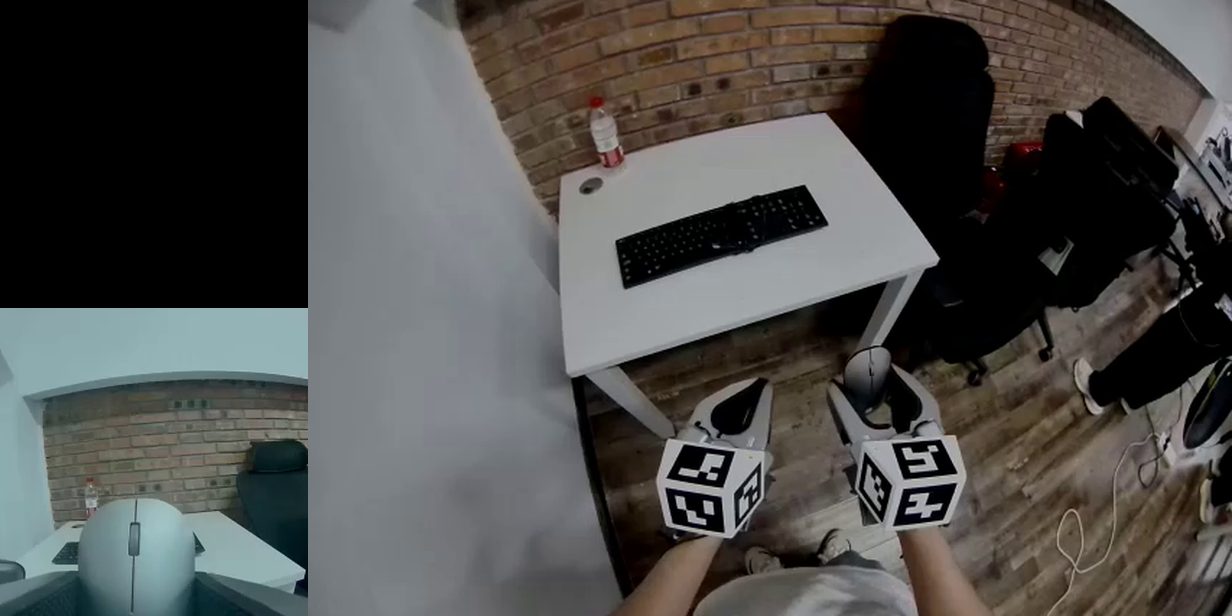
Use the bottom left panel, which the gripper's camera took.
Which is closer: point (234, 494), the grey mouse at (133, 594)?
The grey mouse at (133, 594)
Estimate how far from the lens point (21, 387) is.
766 mm
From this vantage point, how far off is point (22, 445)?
755 mm
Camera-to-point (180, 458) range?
935 mm
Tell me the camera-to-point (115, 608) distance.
67 mm
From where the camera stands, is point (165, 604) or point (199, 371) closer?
Point (165, 604)
